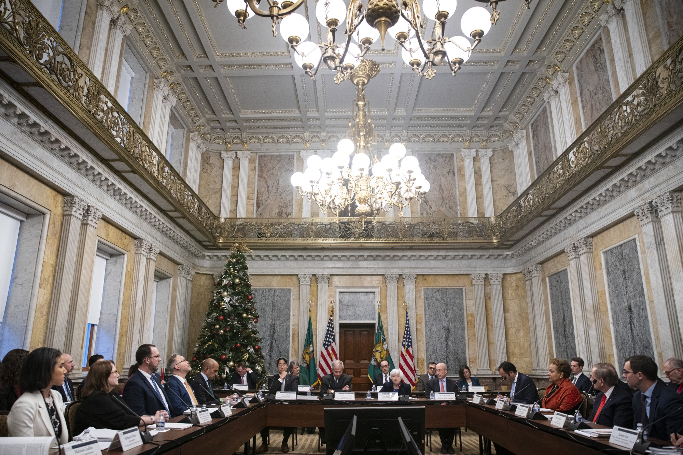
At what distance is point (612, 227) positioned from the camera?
8.70m

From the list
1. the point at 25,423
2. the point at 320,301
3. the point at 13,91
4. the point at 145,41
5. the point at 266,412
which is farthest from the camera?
the point at 320,301

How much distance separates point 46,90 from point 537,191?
31.6 feet

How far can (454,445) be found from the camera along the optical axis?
8273 millimetres

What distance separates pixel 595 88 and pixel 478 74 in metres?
2.99

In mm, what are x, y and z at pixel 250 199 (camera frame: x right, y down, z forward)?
(-2821, -875, 14055)

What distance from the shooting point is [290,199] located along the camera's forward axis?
14.0 meters

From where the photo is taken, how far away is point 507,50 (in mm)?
10648

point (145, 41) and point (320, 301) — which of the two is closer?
point (145, 41)

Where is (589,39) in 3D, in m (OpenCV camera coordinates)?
(5.27, -4.01, 9.67)

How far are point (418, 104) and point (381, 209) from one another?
241 inches

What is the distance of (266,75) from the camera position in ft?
38.2

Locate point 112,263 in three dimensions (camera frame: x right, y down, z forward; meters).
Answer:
(-4.59, 0.73, 9.12)

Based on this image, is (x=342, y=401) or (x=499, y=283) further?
(x=499, y=283)

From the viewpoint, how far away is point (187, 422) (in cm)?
455

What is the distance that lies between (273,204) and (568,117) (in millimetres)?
8349

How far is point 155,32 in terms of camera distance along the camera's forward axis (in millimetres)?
9930

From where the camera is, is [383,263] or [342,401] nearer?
[342,401]

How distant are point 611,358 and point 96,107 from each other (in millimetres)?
10045

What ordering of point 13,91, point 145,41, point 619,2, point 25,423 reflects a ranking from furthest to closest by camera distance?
point 145,41 → point 619,2 → point 13,91 → point 25,423

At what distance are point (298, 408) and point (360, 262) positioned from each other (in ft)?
22.1

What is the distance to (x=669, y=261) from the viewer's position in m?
6.91

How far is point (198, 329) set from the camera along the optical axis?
12852 mm
